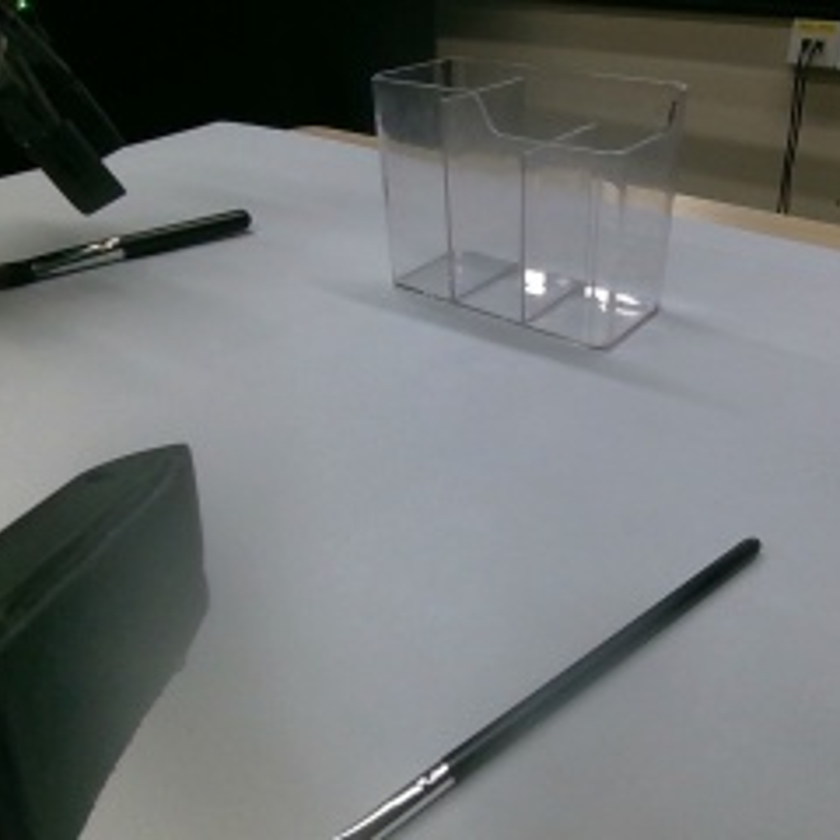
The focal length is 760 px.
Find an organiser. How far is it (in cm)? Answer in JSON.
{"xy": [526, 201], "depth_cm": 31.1}
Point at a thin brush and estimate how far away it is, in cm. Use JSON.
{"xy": [586, 673], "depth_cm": 19.1}
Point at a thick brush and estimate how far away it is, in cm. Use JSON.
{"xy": [120, 250], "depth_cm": 41.5}
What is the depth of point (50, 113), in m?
0.33
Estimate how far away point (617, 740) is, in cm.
17.6
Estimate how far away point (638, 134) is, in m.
0.32
